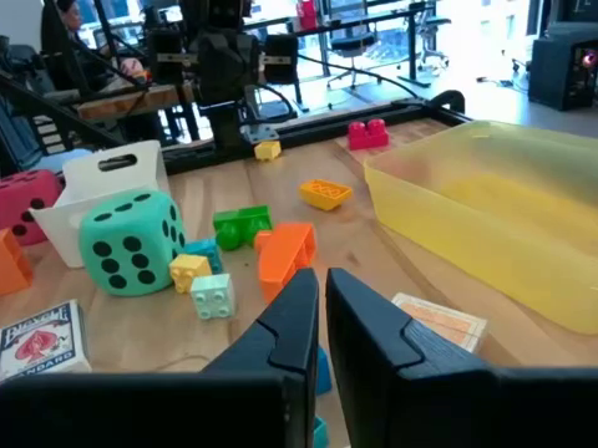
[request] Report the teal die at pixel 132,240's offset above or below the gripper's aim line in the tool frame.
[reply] Down 9.0 cm
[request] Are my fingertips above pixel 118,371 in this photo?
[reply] Yes
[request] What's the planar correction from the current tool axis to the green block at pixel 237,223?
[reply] Left 6.8 cm, then down 10.2 cm
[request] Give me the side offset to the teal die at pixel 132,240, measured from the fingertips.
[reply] Left 15.3 cm
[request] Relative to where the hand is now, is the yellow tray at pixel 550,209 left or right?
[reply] Right
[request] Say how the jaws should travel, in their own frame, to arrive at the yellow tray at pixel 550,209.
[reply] Right 25.6 cm, then down 7.8 cm, then forward 29.5 cm
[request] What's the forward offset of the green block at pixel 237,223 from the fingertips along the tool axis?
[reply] 31.9 cm
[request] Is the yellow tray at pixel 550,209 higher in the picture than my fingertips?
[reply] Yes
